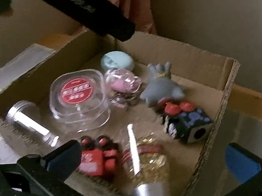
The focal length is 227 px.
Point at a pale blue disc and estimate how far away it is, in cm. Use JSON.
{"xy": [117, 61], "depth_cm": 35.6}
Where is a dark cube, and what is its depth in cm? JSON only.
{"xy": [187, 124], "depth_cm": 25.5}
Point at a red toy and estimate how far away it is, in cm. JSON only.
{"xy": [98, 156], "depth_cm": 22.8}
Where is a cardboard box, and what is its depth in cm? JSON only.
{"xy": [225, 92], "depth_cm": 26.4}
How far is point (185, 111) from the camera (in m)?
0.273
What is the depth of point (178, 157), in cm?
26.1
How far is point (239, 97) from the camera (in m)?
0.364
